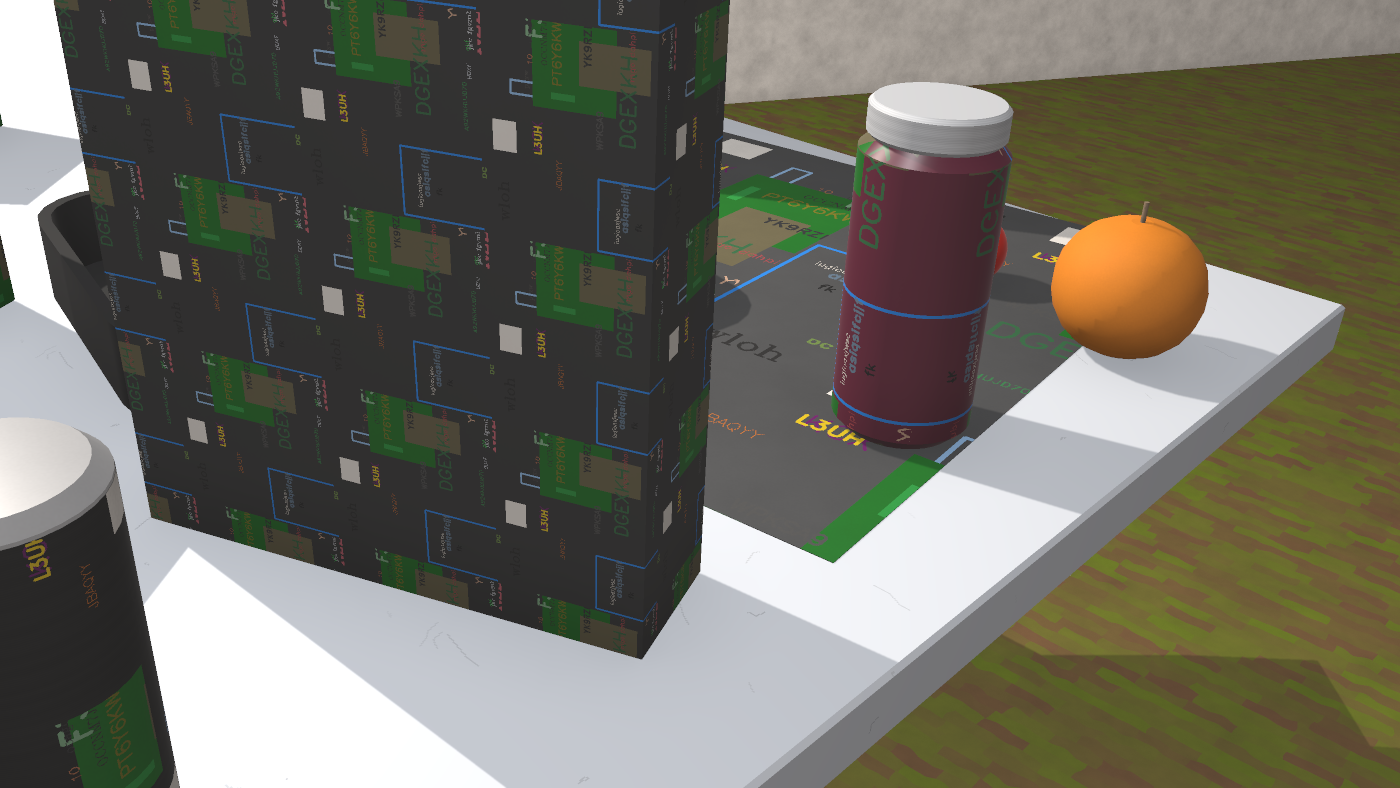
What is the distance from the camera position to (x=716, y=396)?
605mm

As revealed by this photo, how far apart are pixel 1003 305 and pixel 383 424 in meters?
0.39

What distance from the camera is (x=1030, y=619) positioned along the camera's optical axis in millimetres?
1467

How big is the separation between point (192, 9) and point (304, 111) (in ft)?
0.15

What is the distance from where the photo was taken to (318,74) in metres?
0.38

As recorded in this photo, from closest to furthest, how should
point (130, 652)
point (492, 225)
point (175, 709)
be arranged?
1. point (130, 652)
2. point (492, 225)
3. point (175, 709)

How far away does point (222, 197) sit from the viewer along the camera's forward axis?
41.7 cm

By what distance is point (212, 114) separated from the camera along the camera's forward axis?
0.40 metres

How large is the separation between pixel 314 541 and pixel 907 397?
9.66 inches

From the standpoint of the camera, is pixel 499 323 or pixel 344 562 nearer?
pixel 499 323

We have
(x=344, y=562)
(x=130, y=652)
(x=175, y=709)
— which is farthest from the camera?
(x=344, y=562)

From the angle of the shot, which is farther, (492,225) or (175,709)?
(175,709)

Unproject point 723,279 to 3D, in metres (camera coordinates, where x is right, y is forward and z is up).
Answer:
(0.013, 0.724, 0.063)

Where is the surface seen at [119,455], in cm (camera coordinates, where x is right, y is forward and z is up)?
(-23.9, 53.9, -2.5)

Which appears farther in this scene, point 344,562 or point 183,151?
point 344,562

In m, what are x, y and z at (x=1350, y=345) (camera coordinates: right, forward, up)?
(1.066, 2.142, 0.079)

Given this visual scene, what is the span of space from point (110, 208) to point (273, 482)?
0.11 meters

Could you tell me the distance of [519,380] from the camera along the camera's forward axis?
40.6cm

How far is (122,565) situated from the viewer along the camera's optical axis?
0.966 feet

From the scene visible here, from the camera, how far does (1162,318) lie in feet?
2.03

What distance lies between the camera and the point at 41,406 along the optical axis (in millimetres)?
571

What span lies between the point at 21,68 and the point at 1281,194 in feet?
8.25
